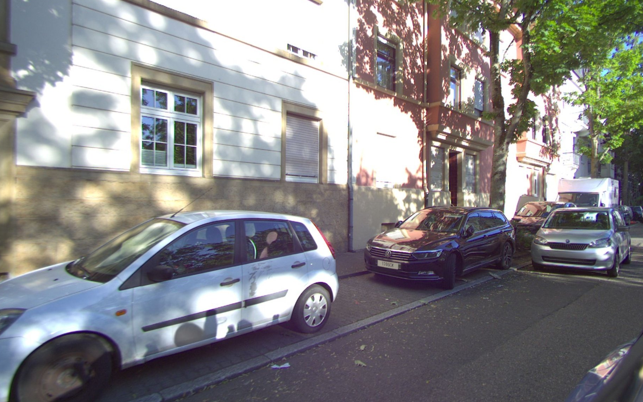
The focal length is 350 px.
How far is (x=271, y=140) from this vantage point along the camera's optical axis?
8.45 metres

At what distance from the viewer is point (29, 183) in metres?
5.30

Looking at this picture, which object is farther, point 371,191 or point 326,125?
point 371,191

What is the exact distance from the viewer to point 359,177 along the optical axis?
419 inches

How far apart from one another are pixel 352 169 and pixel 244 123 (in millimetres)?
3692

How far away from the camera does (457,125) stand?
45.7 ft

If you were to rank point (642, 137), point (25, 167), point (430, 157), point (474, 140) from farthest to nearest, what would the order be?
point (642, 137) → point (474, 140) → point (430, 157) → point (25, 167)

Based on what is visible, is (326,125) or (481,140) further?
(481,140)

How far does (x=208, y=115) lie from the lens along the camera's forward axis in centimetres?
735

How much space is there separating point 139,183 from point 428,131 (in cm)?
1042

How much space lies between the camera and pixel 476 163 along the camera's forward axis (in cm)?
1661

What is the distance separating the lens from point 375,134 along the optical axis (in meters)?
11.1

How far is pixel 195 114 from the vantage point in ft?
24.3

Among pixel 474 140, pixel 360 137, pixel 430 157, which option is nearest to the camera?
pixel 360 137

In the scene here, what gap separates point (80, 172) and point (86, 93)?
4.28 ft

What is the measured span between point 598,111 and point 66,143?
87.6ft

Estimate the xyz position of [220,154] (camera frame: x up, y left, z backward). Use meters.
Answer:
(0.97, 2.18, -7.56)

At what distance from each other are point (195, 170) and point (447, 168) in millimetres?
10595

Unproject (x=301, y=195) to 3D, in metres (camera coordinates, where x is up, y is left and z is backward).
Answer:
(0.14, 0.51, -9.02)

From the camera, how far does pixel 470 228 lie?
274 inches

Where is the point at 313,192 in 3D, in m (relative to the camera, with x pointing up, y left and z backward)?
(0.23, 0.22, -9.27)

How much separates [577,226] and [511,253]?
1532 mm

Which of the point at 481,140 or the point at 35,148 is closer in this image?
the point at 35,148
